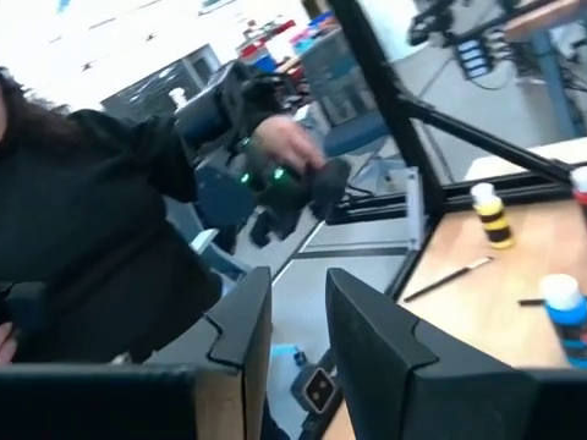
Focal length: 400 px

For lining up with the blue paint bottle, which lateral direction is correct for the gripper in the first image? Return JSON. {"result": "right"}
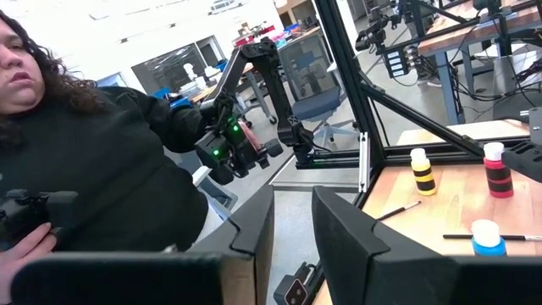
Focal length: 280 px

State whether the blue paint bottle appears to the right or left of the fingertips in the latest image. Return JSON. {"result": "right"}
